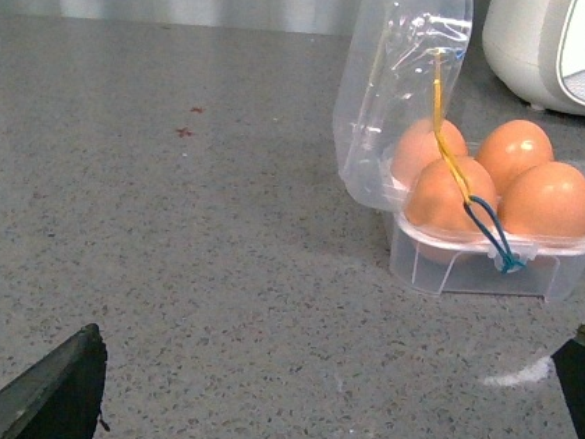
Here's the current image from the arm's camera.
camera-to-egg near [548, 199] distance ... 9.8 inches.
the box near [450, 271] side relative to gripper (left/right) ... Right.
the egg near [548, 199] horizontal side vs hand ... Right.
